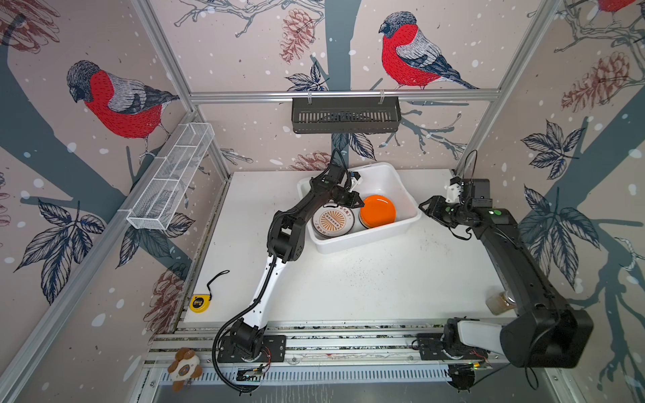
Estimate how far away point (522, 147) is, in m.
0.828
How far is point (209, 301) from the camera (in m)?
0.836
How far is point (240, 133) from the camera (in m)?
1.091
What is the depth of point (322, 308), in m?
0.825
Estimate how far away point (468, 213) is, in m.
0.581
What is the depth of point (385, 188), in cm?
112.8
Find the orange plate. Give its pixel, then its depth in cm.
(377, 210), 102.6 cm
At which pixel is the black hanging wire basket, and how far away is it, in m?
(316, 116), 0.955 m
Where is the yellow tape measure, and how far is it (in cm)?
(198, 303), 82.1 cm
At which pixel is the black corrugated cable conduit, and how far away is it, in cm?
(245, 312), 66.0 cm
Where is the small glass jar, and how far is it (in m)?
(503, 301), 0.758 m
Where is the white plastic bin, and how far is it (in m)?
(384, 178), 1.119 m
